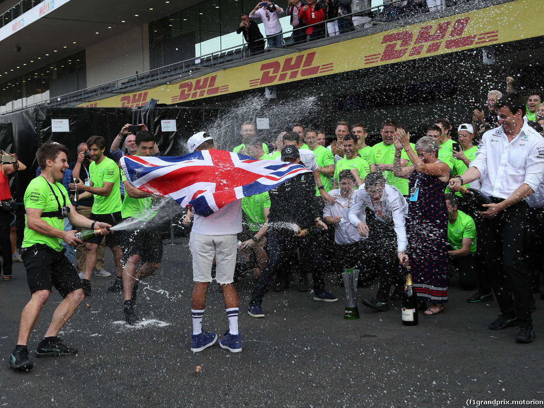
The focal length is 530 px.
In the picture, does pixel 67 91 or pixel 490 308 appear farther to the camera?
pixel 67 91

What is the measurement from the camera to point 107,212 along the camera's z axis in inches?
291

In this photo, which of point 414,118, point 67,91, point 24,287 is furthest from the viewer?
point 67,91

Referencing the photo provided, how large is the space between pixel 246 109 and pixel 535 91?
8346 millimetres

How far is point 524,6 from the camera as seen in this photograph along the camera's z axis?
347 inches

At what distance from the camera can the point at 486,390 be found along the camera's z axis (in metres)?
3.60

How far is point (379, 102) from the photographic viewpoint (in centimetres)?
1377

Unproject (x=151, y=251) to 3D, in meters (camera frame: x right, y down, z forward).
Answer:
(-1.31, 0.52, 5.76)

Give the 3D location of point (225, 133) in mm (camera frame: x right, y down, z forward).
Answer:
(-1253, -1892, 14091)

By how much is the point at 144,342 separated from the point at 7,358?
3.82 feet

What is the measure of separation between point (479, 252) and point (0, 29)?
3297 cm

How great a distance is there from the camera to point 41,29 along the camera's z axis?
27.9 meters

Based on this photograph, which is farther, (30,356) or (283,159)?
(283,159)

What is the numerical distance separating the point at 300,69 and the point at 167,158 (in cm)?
887

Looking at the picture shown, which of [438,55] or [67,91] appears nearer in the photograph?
[438,55]

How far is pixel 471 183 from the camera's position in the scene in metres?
5.93

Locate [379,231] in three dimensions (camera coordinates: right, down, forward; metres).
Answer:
(1.41, 0.36, 6.88)

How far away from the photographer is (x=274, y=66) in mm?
13812

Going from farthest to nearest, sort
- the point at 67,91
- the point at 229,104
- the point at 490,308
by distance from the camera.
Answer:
the point at 67,91 → the point at 229,104 → the point at 490,308

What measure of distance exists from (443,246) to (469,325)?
2.87ft

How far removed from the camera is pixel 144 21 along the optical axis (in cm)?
2599

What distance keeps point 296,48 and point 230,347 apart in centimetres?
984

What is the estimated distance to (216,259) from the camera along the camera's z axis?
4.71 m
